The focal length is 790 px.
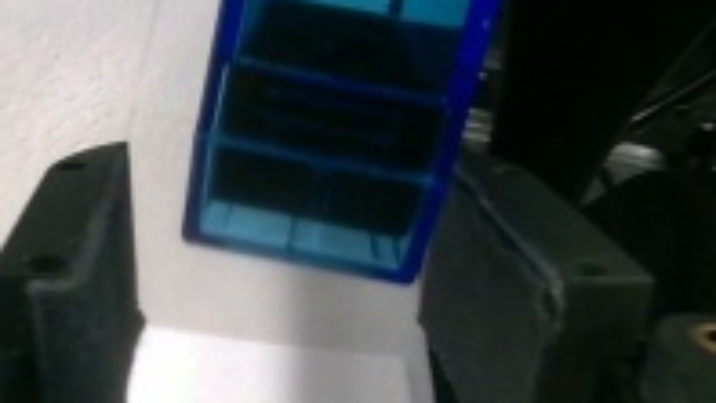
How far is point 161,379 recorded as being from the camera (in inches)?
8.60

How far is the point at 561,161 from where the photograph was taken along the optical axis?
1.578 ft

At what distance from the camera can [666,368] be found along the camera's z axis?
77 millimetres

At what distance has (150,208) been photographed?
10.39 inches

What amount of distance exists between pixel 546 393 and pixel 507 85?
394 millimetres

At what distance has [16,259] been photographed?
8.0cm

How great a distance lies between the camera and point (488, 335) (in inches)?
3.90

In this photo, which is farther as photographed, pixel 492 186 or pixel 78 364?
pixel 492 186

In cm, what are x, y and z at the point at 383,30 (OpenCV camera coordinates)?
(0.2, -1.9, 9.4)

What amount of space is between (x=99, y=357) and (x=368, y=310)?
0.600 ft

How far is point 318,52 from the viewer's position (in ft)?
0.306

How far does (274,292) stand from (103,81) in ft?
0.377

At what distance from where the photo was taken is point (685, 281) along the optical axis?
343mm

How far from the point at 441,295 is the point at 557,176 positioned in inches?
15.25

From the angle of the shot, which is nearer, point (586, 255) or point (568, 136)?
point (586, 255)

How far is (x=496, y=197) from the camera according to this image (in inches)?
4.05

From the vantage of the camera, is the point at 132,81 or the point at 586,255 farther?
the point at 132,81

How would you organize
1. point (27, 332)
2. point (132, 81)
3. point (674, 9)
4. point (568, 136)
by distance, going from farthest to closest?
point (568, 136)
point (674, 9)
point (132, 81)
point (27, 332)

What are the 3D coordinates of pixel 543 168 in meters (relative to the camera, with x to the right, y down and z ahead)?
(0.104, -0.017, 0.483)

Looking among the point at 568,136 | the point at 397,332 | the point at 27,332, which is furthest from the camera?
the point at 568,136

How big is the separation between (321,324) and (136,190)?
0.262ft

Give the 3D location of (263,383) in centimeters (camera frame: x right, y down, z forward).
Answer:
(-2.8, 5.4, 22.9)

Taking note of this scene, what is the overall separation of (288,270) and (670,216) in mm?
194
